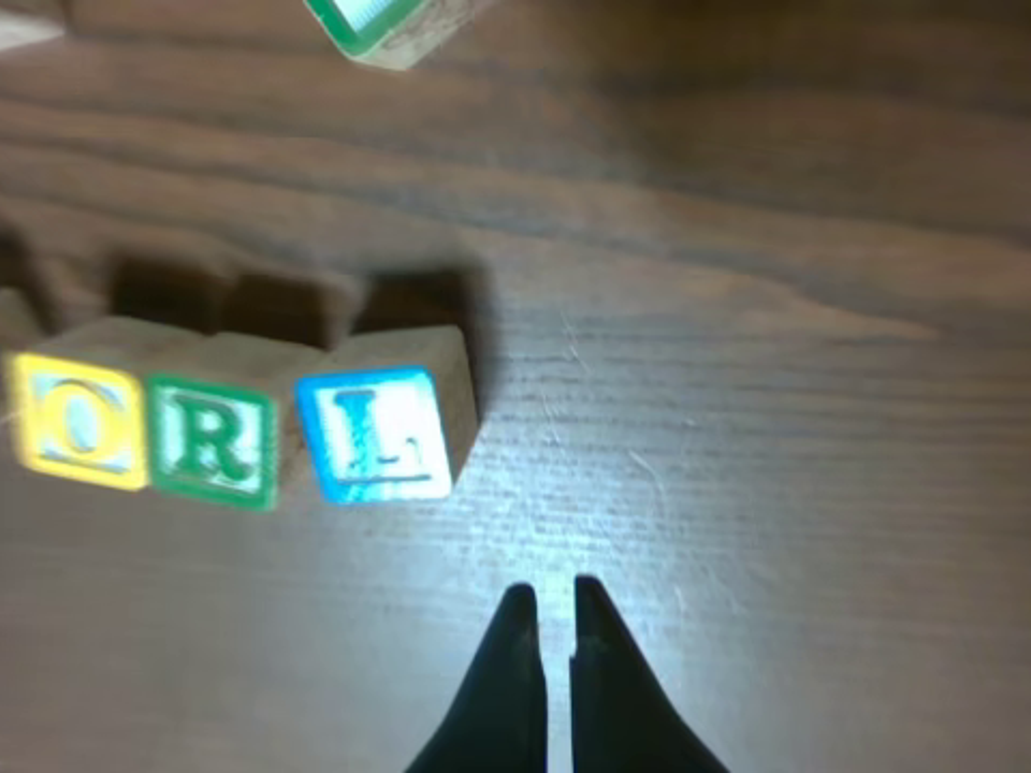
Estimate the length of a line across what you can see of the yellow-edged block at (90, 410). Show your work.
Physical size: about 4.0 cm
Endpoints: (76, 480), (111, 318)
Size in pixels = sqrt((111 - 76)^2 + (480 - 318)^2) = 166 px
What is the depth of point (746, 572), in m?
0.18
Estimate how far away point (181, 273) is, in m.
0.17
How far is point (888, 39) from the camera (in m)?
0.14
